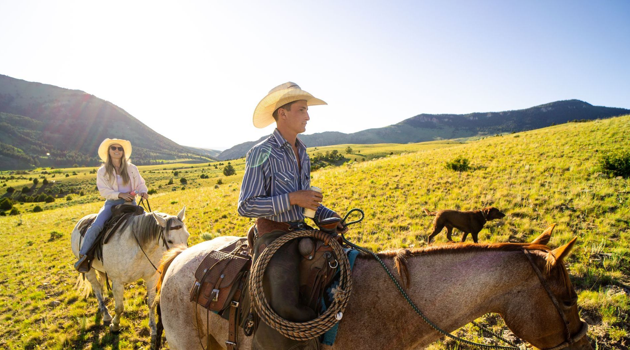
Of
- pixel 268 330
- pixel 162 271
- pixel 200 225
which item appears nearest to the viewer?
pixel 268 330

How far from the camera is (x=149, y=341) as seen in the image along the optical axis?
480cm

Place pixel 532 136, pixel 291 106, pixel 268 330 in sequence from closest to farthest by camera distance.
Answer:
pixel 268 330
pixel 291 106
pixel 532 136

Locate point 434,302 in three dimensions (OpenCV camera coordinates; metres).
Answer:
(1.02, 1.08, 2.12)

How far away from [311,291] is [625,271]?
6.27 m

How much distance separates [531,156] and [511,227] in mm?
9377

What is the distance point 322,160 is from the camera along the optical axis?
4003cm

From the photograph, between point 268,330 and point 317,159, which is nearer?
point 268,330

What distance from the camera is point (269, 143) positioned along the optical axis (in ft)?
7.66

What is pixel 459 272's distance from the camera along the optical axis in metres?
2.12

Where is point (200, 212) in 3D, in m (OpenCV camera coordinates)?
(-6.16, 2.02, 13.42)

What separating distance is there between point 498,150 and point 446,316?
734 inches

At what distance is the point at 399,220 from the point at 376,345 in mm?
6562

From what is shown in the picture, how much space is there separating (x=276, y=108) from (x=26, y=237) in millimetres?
20308

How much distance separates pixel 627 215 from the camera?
6344 mm

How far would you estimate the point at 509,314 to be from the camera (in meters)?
2.09

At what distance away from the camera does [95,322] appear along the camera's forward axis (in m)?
5.48

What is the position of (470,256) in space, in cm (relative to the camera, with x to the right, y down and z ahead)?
(136, 72, 220)

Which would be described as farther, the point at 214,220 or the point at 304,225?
the point at 214,220

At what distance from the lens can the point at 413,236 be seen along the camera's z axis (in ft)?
23.0

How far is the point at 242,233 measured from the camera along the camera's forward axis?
942cm

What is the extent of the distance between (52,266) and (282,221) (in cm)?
1200

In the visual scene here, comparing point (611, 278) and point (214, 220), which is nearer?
point (611, 278)
